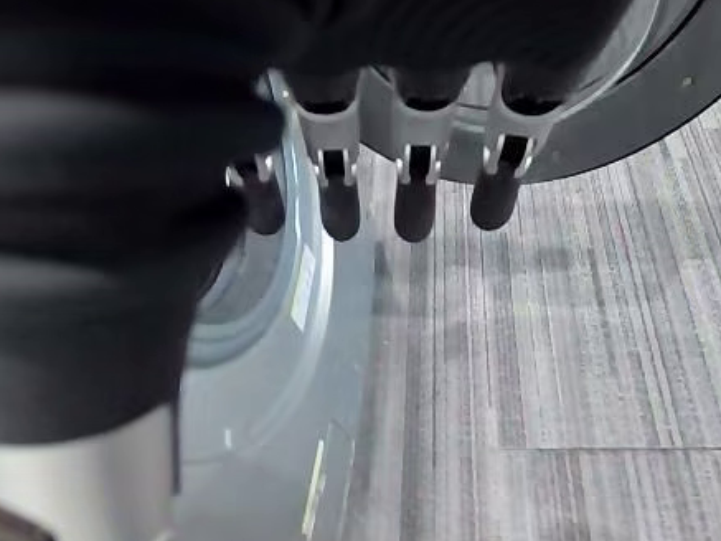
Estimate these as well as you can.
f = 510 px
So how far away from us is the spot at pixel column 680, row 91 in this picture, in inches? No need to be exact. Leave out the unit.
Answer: 15
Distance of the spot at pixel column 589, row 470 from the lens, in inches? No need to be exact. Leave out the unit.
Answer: 20
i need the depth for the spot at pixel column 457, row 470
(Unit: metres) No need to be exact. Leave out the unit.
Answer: 0.55
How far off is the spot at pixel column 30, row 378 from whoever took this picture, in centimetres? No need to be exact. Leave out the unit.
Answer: 7
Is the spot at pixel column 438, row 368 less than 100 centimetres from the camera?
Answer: yes
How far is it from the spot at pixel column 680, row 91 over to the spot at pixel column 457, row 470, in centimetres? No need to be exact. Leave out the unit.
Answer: 41
